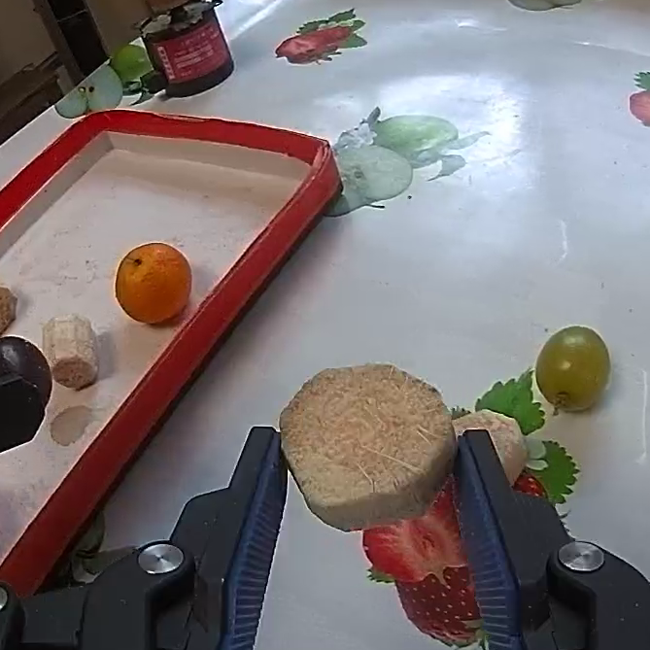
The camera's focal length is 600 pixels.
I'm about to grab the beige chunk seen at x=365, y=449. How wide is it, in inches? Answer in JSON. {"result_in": 1.3}
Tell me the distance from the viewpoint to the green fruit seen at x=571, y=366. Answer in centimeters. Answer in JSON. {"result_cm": 18.4}
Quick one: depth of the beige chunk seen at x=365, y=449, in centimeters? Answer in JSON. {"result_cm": 10.9}
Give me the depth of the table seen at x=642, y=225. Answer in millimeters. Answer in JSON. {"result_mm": 243}
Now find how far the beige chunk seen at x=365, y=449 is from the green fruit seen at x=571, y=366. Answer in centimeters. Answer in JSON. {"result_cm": 10.0}
